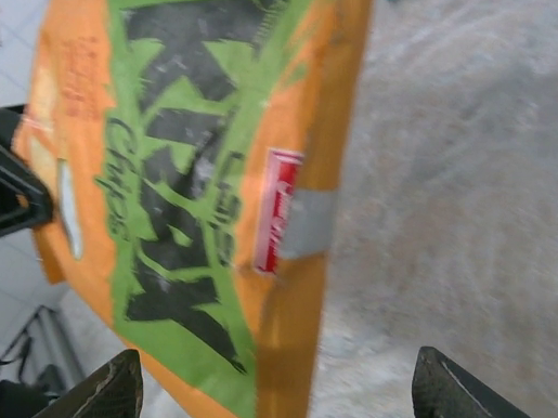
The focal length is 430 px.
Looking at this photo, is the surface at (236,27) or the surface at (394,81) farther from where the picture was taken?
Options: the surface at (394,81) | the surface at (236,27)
the surface at (394,81)
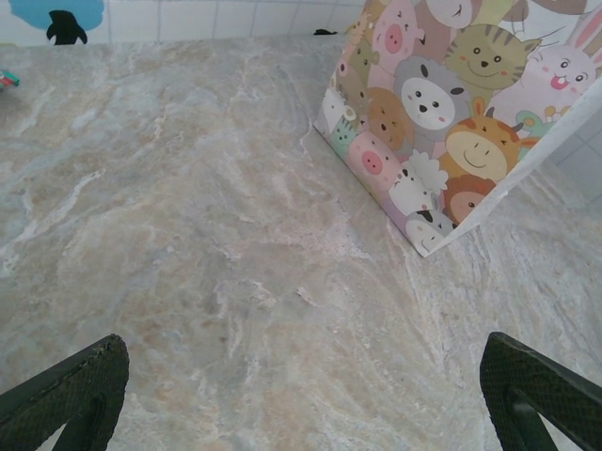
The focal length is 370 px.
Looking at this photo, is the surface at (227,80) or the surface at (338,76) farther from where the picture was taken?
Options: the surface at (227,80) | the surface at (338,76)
the surface at (227,80)
